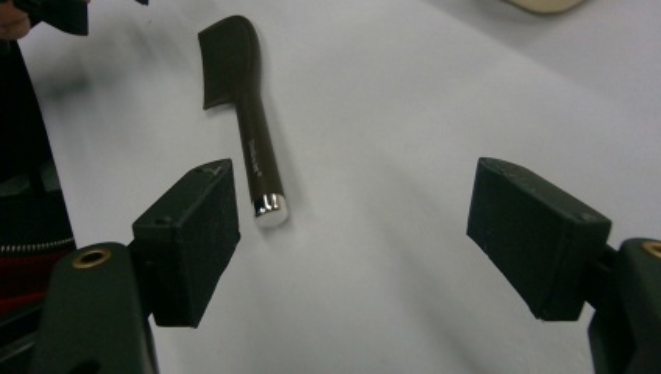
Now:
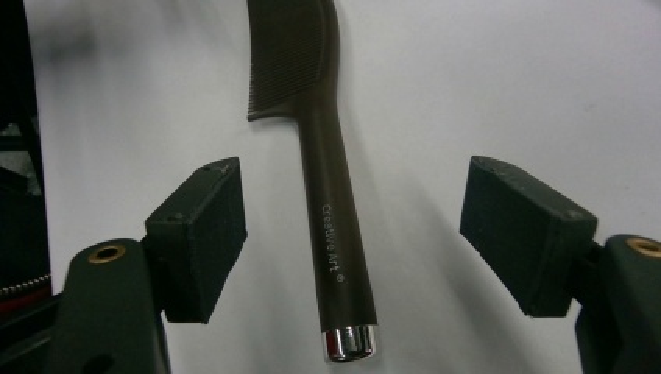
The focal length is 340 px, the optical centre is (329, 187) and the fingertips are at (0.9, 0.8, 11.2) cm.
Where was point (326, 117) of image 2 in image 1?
[251, 96]
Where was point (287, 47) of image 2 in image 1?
[226, 62]
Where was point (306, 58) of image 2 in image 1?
[238, 66]
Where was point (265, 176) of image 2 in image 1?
[218, 148]
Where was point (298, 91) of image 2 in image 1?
[234, 85]
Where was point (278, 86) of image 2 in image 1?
[222, 85]
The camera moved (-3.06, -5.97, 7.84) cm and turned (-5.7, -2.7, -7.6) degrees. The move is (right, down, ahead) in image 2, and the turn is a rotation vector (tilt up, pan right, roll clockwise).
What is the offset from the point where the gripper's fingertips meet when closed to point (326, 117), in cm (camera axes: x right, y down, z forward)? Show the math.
In image 1: (251, 96)
Lens distortion: small
Corrected for the turn = (251, 96) rotated by (5.7, 2.7, 7.6) degrees = (281, 51)
Shift in y = 51 - 117 = -66 px
Pixels from centre = 51 - 187 = -136 px
Depth = (focal length * move down - pixels from centre * move ahead) / shift = (340 * (-5.97) - (-136) * 7.84) / (-66) = (-2029.8 - (-1066.24)) / (-66) = -963.56 / (-66) = 14.6 cm
Right of the camera = (x - centre x) * depth / focal length = (326 - 329) * 14.6 / 340 = -0.1 cm
Down from the camera = (y - centre y) * depth / focal length = (117 - 187) * 14.6 / 340 = -3.0 cm
Offset = (right, down, depth) - fingertips = (-0.1, -3.0, 14.6) - (0.9, 0.8, 11.2) = (-1.0, -3.8, 3.4) cm
Would closing now pinch that exact spot? no
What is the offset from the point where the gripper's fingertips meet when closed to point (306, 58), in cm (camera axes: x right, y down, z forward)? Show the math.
In image 1: (238, 66)
Lens distortion: small
Corrected for the turn = (238, 66) rotated by (5.7, 2.7, 7.6) degrees = (271, 17)
Shift in y = 17 - 58 = -41 px
Pixels from centre = 17 - 187 = -170 px
Depth = (focal length * move down - pixels from centre * move ahead) / shift = (340 * (-5.97) - (-170) * 7.84) / (-41) = (-2029.8 - (-1332.8)) / (-41) = -697 / (-41) = 17.0 cm
Right of the camera = (x - centre x) * depth / focal length = (306 - 329) * 17.0 / 340 = -1.1 cm
Down from the camera = (y - centre y) * depth / focal length = (58 - 187) * 17.0 / 340 = -6.5 cm
Offset = (right, down, depth) - fingertips = (-1.1, -6.5, 17.0) - (0.9, 0.8, 11.2) = (-2.0, -7.3, 5.8) cm
Would closing now pinch that exact spot? no
